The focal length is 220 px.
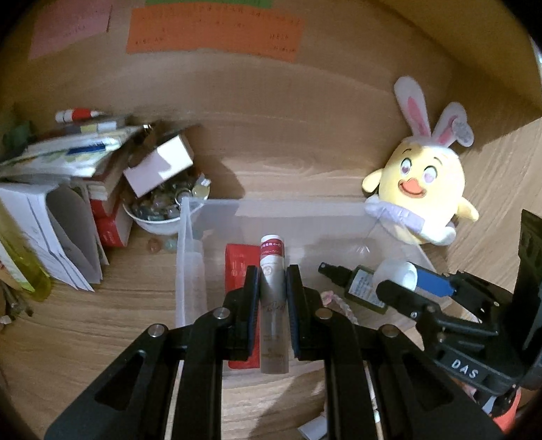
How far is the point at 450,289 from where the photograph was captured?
0.13 m

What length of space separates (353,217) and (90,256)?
1.041 feet

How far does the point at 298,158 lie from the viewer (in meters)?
0.32

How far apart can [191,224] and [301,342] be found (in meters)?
0.16

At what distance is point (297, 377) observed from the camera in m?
0.16

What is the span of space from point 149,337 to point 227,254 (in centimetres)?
15.4

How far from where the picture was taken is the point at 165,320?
6.98 inches

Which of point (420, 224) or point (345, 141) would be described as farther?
point (345, 141)

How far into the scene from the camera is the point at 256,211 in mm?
221

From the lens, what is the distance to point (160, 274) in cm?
21.4

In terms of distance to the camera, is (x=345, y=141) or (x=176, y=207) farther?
(x=345, y=141)

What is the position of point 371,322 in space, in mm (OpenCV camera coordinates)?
(118, 121, 214)

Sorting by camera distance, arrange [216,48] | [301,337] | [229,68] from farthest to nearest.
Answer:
[229,68] > [216,48] > [301,337]

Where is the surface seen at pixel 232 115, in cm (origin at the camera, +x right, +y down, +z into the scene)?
(-5.0, -13.4, 25.1)

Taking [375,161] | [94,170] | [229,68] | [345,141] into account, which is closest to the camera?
[94,170]

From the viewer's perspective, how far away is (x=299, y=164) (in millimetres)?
331

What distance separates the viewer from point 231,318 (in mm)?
77

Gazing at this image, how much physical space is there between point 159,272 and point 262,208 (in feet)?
0.45

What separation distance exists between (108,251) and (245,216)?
0.603 ft

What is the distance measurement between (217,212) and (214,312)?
0.14 m

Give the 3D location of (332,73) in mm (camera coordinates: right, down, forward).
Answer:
(84, -200, 236)

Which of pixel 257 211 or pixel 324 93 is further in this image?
pixel 324 93

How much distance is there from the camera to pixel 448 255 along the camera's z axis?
12.40 inches
